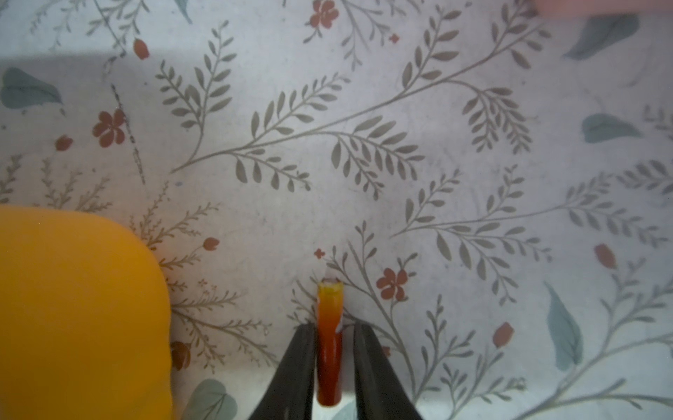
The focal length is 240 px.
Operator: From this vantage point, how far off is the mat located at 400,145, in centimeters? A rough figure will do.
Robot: ~10 cm
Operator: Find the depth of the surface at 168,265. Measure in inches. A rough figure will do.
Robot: ~4 in
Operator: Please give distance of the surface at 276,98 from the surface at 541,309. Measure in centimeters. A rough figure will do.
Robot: ~14 cm
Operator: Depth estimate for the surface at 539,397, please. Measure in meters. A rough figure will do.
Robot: ~0.09 m
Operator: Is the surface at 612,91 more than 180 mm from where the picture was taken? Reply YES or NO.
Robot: NO
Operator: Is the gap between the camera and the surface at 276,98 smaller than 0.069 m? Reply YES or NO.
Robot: NO
